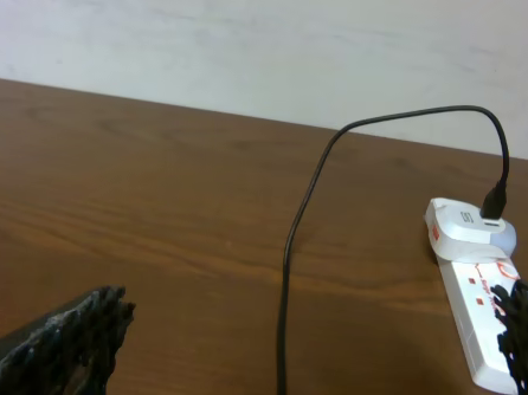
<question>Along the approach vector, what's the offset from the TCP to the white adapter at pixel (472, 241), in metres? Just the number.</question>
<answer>0.200</answer>
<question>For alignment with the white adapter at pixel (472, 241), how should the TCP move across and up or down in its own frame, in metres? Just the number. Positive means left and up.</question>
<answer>-0.139, -0.109</answer>
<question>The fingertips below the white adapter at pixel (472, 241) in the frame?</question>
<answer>yes</answer>
